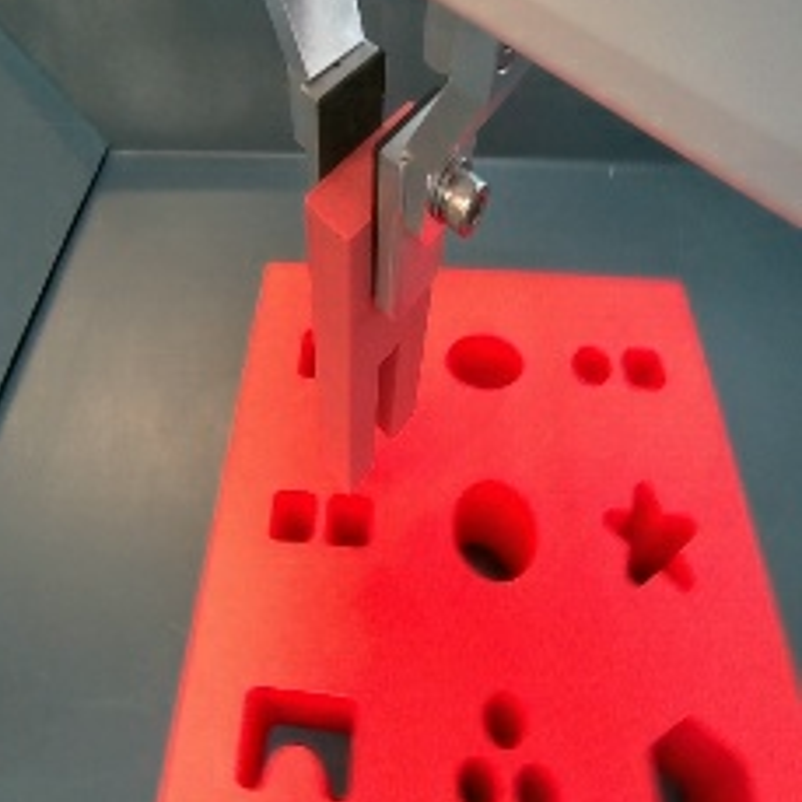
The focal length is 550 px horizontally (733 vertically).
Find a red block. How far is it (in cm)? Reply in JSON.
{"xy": [548, 590], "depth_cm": 21.8}
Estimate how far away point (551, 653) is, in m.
0.207
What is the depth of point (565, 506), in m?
0.234
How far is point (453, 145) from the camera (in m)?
0.109
